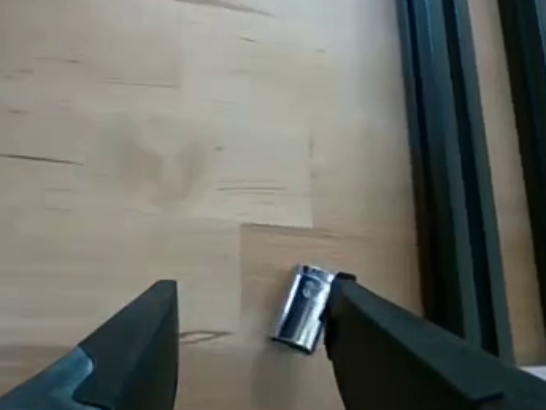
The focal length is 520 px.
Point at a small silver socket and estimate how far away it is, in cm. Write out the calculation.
Position in the image: (302, 309)
Edges: (293, 347), (319, 267)
Size in the image = √((319 - 293)² + (347 - 267)²) = 84 px
Physical size ≈ 2.9 cm
Distance = focal length × physical size / size in the image = 520 × 2.9 / 84 = 18.0 cm
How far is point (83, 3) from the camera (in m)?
0.193
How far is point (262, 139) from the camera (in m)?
0.197
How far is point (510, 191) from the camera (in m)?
0.209
